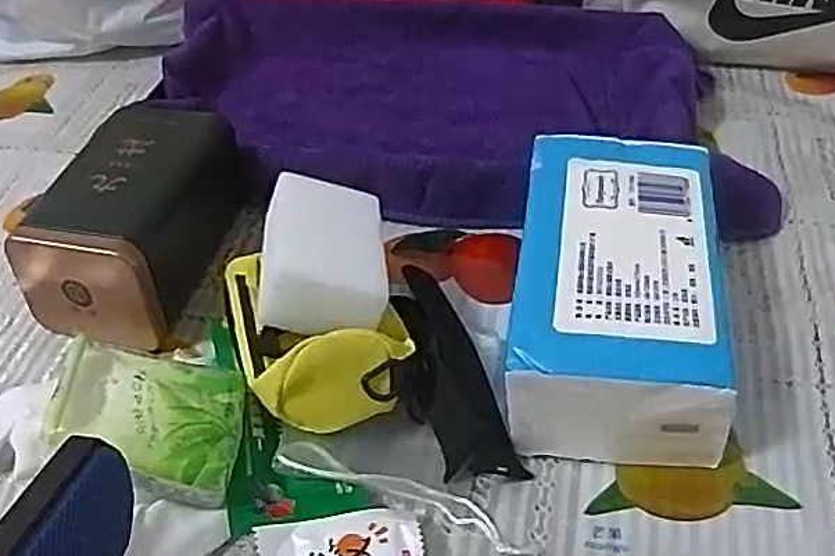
> Which half of the photo would you search to find the blue tissue box at (x=620, y=332), right or left?
Options: right | left
right
> Pushing the blue tissue box at (x=620, y=332) rightward: does that bring it nearer the image centre?
Options: no | yes
no
